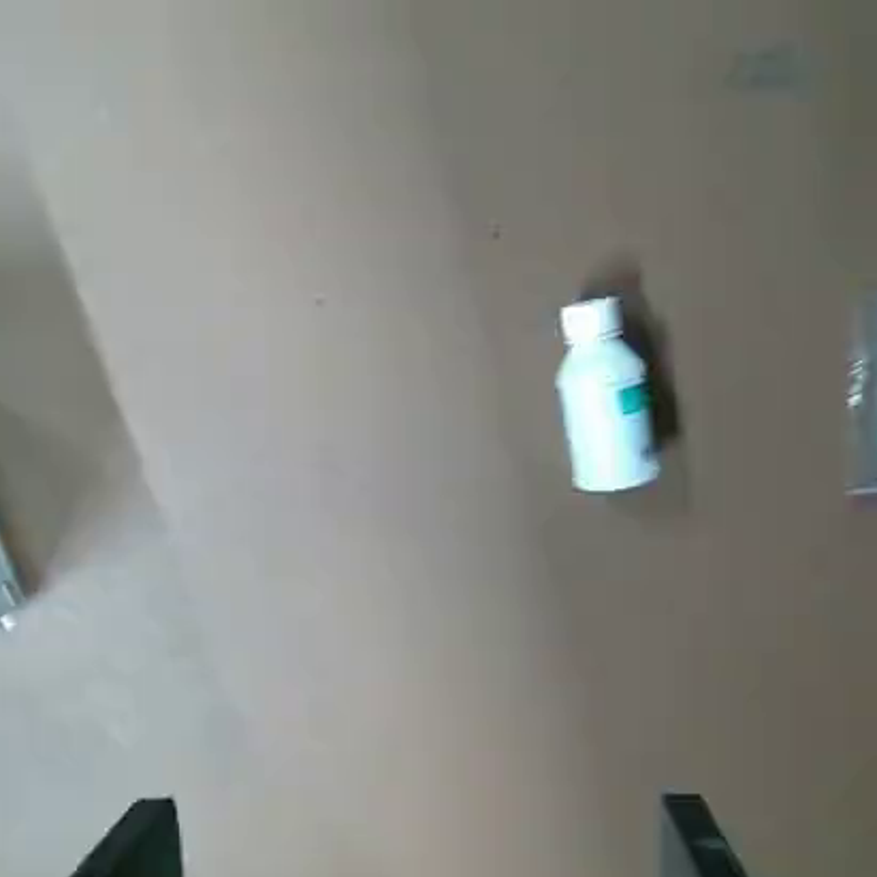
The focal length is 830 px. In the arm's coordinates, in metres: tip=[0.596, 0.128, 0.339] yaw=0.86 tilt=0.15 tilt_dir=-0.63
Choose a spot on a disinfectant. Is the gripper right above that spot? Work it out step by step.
Disinfectant: pixel (602, 402)
Spot straight below the gripper: (451, 457)
Error right in the picture ≈ 0.081 m
Error up in the picture ≈ 0.036 m
Picture right, in the arm's axes = (cos(yaw), sin(yaw)) = (cos(0.86), sin(0.86)) = (0.652, 0.758)
Picture up, in the arm's axes = (-sin(yaw), cos(yaw)) = (-0.758, 0.652)
Move = error right × picture right + error up × picture up = 0.081 × (0.652, 0.758) + 0.036 × (-0.758, 0.652) = (0.026, 0.085) m
Target = tip + move = (0.596, 0.128) + (0.026, 0.085) = (0.622, 0.213) m
Length of the move = √(0.026² + 0.085²) = 0.089 m
Lined up (within 0.02 m)? 0.089 ≥ 0.02, so no
